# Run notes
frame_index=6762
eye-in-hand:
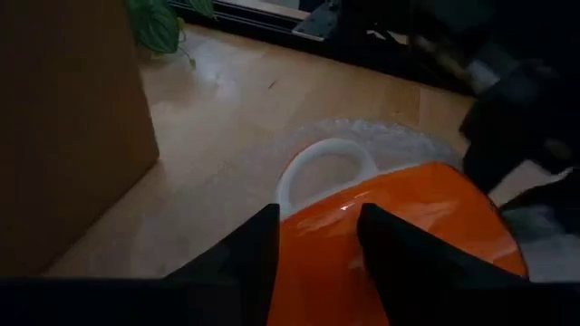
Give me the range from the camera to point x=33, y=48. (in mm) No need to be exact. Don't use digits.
One hundred nineteen millimetres.

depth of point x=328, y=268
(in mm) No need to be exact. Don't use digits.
One hundred four millimetres.

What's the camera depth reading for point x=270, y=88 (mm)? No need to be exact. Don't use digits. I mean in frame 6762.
Three hundred twenty-six millimetres.

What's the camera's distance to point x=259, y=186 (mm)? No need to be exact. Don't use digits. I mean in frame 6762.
Two hundred twenty-four millimetres.

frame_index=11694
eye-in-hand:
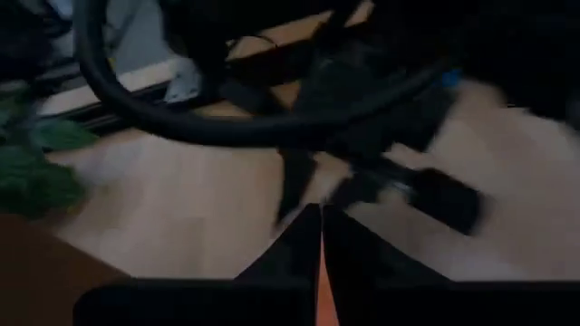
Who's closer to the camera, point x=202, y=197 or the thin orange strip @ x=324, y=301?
The thin orange strip @ x=324, y=301.

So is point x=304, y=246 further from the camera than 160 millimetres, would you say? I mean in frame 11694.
Nope.

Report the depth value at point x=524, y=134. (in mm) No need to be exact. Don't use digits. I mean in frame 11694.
Two hundred ninety-six millimetres.

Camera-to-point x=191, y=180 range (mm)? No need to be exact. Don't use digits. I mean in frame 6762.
Two hundred eighteen millimetres.

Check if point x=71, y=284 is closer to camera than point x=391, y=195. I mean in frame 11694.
Yep.

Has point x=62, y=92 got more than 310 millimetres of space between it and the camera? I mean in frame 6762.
Nope.

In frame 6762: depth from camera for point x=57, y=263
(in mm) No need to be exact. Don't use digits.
One hundred sixty millimetres.

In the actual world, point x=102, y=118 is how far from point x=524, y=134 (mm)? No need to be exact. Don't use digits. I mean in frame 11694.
Five hundred fifty-five millimetres.

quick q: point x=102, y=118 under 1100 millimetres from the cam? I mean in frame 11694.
Yep.

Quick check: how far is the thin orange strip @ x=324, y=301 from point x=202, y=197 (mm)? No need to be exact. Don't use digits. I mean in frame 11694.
One hundred seventy-eight millimetres.

